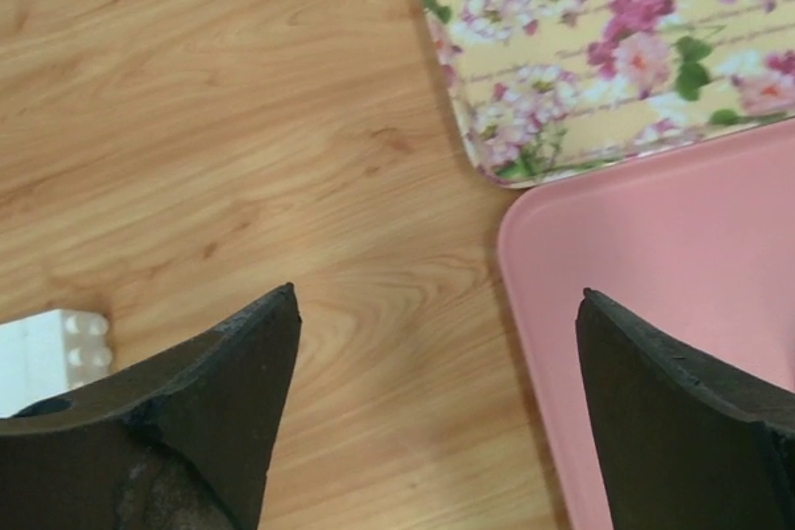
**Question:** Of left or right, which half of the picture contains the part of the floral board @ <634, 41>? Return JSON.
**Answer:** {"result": "right"}

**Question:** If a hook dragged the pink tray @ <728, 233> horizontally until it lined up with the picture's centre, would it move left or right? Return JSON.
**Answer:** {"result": "left"}

